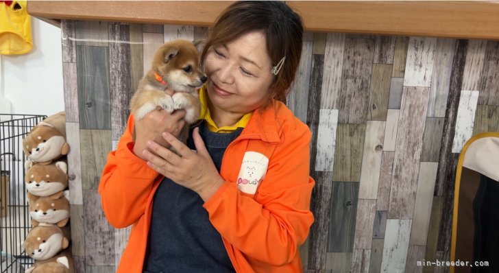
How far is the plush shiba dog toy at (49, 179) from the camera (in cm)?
140.3
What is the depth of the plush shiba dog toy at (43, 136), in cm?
139.9
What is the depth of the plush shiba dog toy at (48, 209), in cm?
143.7
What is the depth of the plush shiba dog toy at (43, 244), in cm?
140.6
